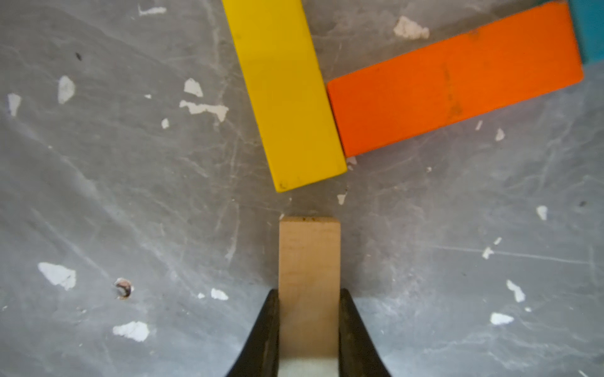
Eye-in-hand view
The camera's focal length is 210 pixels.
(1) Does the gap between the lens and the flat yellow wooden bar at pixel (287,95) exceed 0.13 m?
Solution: no
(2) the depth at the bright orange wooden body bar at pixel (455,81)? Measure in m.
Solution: 0.078 m
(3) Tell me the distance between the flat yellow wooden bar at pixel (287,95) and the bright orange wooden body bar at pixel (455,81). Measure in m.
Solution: 0.063 m
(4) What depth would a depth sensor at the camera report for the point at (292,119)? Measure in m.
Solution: 0.083 m
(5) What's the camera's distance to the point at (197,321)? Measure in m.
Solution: 0.106 m
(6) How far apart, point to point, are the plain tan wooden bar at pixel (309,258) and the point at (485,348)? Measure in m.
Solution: 0.094 m
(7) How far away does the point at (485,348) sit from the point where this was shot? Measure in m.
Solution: 0.097 m
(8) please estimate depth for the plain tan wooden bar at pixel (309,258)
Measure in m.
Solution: 0.082 m
